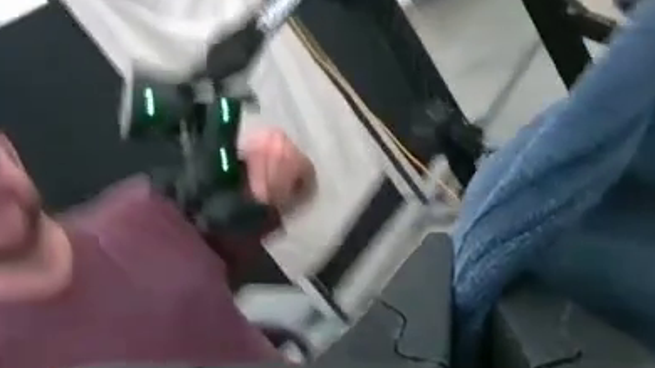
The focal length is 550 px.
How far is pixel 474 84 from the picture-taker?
3851 millimetres

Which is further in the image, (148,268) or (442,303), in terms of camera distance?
(148,268)

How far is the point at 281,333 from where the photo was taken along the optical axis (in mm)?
1116

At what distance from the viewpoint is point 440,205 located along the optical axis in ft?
9.29

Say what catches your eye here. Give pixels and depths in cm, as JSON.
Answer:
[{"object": "maroon shirt", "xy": [110, 310], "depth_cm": 76.8}]

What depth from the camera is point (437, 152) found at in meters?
0.85

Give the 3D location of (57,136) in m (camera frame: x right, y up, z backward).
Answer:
(-0.869, 0.156, -1.878)

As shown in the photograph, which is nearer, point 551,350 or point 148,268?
point 551,350

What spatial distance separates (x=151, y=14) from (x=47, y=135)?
624 mm

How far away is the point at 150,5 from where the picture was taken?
2.18 m

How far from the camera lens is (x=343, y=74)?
2.63 metres

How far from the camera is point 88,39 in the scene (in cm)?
195.2

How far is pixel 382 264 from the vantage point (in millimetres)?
2652

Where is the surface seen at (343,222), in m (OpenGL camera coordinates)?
(0.082, -0.179, -2.572)

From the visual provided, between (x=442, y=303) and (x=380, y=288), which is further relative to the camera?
(x=380, y=288)

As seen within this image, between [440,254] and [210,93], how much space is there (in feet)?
2.14

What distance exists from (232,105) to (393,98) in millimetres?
2125

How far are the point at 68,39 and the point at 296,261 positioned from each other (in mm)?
1194
